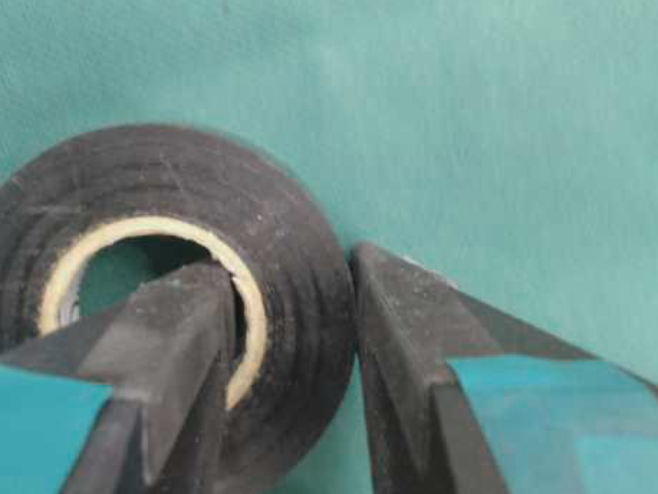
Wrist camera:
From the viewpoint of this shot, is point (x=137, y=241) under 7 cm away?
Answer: No.
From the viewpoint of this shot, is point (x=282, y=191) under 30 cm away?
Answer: Yes.
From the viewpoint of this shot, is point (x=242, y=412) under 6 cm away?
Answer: No.
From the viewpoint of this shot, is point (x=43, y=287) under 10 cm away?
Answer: No.
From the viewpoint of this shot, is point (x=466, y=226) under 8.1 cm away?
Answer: No.
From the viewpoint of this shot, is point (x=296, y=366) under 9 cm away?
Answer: No.
